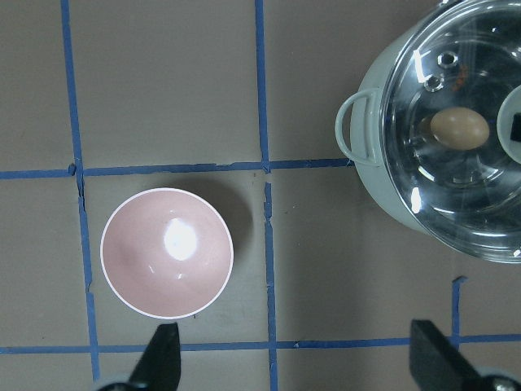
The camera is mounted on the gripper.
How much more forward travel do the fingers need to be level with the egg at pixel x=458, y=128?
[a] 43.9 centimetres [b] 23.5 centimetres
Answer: b
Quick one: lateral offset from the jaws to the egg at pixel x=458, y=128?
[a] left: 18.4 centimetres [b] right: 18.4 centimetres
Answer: b
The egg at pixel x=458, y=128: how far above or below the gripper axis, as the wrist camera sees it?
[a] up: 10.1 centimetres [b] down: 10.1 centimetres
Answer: a
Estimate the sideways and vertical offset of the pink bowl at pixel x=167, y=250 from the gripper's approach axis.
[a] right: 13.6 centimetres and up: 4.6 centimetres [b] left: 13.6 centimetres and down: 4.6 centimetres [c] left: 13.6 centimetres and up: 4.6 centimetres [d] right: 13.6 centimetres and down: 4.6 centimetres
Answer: b
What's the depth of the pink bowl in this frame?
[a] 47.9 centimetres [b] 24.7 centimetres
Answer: a
